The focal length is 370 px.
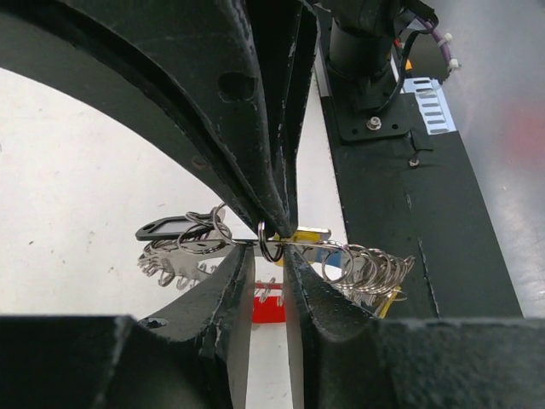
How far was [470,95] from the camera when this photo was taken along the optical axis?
381mm

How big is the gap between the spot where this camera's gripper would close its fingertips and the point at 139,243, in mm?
219

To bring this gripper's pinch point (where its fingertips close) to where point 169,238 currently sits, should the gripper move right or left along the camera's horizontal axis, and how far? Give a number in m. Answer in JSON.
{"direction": "left", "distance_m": 0.044}

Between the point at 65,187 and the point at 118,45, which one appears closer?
the point at 118,45

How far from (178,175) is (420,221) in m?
0.228

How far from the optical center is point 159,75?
0.253ft

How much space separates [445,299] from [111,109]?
0.298m

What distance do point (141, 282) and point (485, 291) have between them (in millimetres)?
289

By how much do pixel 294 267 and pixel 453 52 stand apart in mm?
397

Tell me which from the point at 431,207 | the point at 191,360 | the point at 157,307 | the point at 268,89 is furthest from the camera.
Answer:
the point at 431,207

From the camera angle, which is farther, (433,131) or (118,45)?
(433,131)

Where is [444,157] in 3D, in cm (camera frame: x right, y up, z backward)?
(16.3, 4.5, -35.2)

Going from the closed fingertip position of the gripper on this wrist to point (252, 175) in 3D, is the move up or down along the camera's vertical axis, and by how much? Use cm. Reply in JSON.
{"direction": "up", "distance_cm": 2.8}

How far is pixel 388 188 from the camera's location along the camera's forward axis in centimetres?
34.2

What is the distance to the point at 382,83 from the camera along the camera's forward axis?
1.247 feet

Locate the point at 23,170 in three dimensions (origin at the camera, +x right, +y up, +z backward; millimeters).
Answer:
(-252, 34, -369)

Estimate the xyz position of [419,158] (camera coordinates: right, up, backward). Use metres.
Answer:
(0.140, 0.043, -0.353)

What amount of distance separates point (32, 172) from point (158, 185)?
0.134 meters

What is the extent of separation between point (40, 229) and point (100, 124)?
4.79 inches

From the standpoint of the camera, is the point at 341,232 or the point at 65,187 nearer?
the point at 341,232

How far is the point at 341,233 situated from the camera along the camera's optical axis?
327 mm

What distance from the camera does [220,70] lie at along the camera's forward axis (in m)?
0.073

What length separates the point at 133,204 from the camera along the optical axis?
34.8 centimetres

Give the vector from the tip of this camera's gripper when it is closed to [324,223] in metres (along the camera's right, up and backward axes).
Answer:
(0.048, 0.003, -0.183)

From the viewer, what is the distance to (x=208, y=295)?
0.091 metres

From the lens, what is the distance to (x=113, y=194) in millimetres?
354

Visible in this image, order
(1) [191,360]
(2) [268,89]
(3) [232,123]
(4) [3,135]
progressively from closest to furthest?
(1) [191,360] → (3) [232,123] → (2) [268,89] → (4) [3,135]
